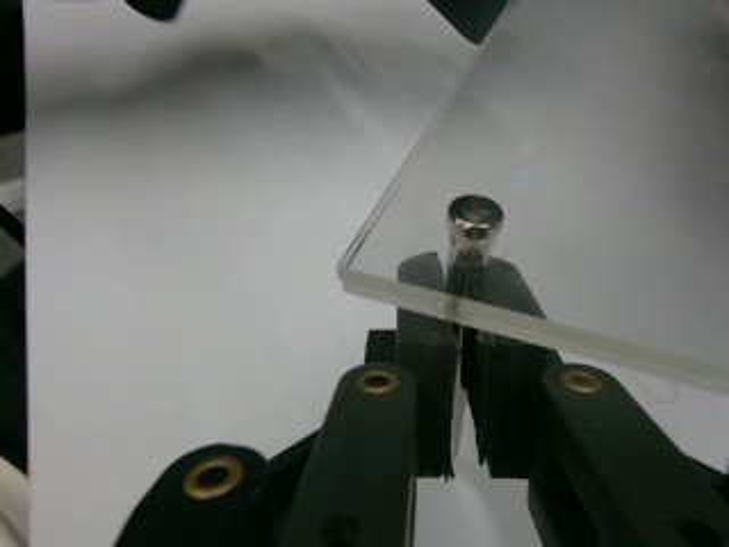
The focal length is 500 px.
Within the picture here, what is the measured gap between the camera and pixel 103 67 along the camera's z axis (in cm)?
26.9

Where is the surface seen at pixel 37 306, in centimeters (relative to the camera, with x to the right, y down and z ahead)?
(-10.9, 1.1, 17.6)

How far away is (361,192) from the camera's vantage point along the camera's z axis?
18.9 cm

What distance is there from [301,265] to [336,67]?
122 millimetres

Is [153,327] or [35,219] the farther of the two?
[35,219]

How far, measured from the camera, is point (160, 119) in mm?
233

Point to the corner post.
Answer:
[474, 215]

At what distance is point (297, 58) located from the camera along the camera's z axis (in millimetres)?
253

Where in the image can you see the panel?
(632,172)

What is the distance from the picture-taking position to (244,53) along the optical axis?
262mm

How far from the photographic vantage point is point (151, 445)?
0.458 ft

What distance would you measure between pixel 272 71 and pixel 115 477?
7.51 inches

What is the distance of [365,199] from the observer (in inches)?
7.34

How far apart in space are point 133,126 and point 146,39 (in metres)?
0.079

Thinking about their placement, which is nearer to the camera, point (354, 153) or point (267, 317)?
point (267, 317)

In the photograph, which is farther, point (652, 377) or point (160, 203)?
point (160, 203)

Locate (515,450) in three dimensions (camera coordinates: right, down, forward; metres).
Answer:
(0.024, 0.027, 0.075)

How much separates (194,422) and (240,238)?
6.7cm

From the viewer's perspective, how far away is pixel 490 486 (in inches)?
4.72
